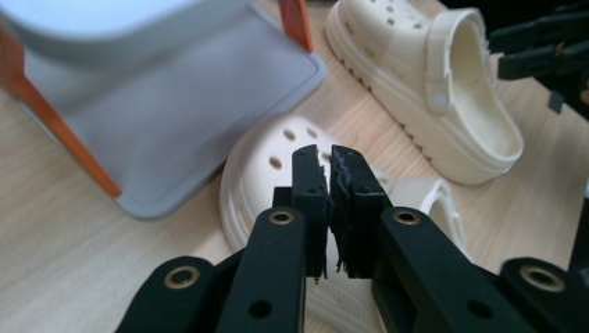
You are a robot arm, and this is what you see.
Q1. How much is the distance from pixel column 15, row 312 to pixel column 509, row 194 (millimeters)?
A1. The direct distance between pixel column 15, row 312 and pixel column 509, row 194 works out to 444 millimetres.

Q2. Please report the distance between the lens and pixel column 407, row 53. Report lengths in millimeters.
A2. From where the picture was taken, pixel column 407, row 53 is about 294 millimetres away.

Q3. Is pixel column 432, row 46 located more distant from the camera compared to pixel column 509, row 194?
A3. Nope

Q4. please estimate depth for pixel column 49, row 96
Report lengths in millimeters.
A4. The image puts pixel column 49, row 96 at a depth of 234 millimetres.

